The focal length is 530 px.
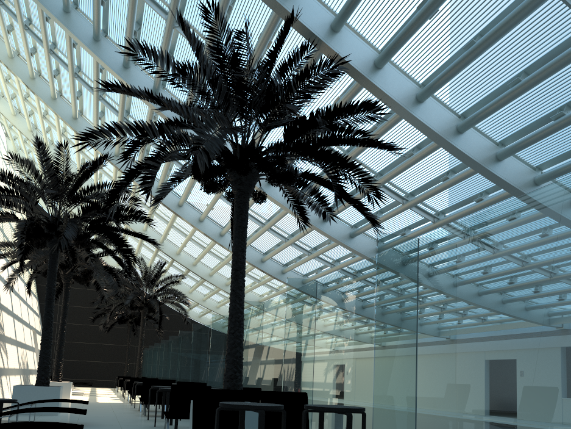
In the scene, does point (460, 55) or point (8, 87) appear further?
point (8, 87)

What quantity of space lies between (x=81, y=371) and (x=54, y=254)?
81.4ft

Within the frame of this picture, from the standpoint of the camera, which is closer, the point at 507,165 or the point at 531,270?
the point at 531,270

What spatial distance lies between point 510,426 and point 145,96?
270 inches

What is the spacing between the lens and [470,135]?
10.3 m

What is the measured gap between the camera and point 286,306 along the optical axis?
8.17 metres

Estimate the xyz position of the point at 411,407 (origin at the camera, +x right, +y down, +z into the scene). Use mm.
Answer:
(1324, 2006, 5327)

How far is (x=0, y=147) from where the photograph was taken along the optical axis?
2780 cm

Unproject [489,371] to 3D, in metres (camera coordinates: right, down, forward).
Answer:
(1.77, 1.34, 4.46)

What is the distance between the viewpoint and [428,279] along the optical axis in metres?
5.58

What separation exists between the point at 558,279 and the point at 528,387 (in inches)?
34.2

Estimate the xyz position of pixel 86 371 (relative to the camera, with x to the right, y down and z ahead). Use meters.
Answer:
(-13.51, 10.53, 34.66)

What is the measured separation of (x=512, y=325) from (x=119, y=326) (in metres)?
35.3

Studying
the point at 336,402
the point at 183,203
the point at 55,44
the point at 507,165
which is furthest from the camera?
the point at 183,203

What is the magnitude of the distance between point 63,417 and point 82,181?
5818 mm

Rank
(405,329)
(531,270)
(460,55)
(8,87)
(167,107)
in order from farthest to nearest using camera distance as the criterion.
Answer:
(8,87)
(460,55)
(167,107)
(405,329)
(531,270)

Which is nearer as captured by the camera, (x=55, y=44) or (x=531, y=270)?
(x=531, y=270)

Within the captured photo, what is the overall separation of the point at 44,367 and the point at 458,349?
10.7 m

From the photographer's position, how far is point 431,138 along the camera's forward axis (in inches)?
403

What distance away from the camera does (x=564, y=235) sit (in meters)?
4.04

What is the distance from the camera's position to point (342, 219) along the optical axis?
15990 mm

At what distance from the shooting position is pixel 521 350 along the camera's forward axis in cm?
417

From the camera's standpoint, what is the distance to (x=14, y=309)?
22.6 metres
